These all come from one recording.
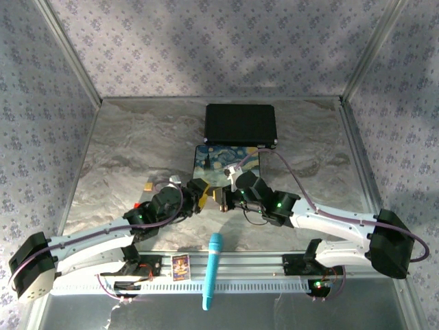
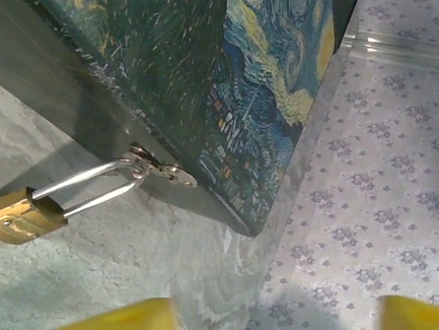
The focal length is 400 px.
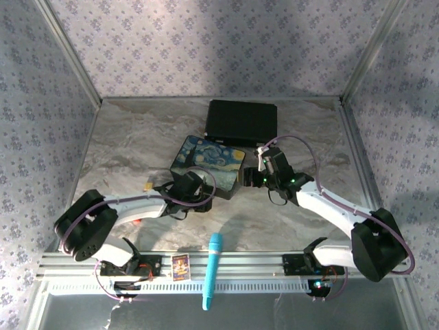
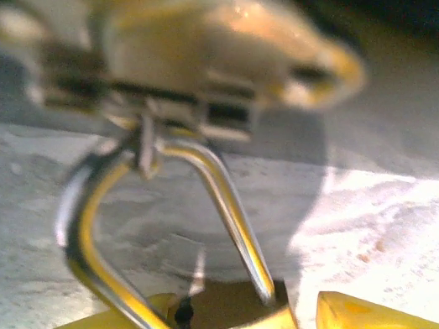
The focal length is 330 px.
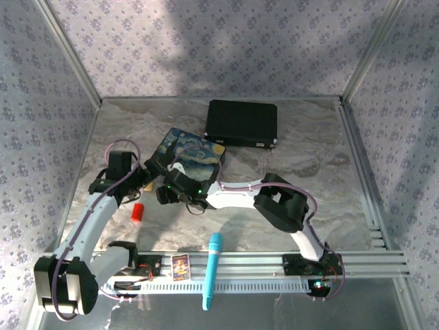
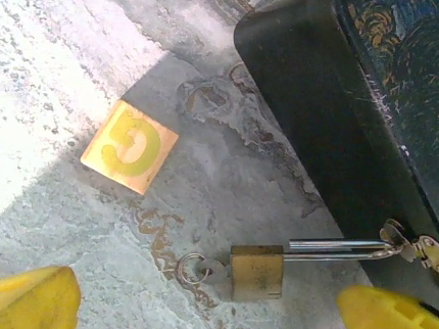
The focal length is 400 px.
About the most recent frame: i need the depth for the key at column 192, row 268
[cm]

19.9

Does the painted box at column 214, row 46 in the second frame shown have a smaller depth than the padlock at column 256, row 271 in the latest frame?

Yes

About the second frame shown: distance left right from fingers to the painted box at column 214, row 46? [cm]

2.5 to the left

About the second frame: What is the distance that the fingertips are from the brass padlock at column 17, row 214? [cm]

13.8

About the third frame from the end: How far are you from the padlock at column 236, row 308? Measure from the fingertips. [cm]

0.5

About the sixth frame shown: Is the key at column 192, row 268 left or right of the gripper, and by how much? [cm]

4.2 to the left

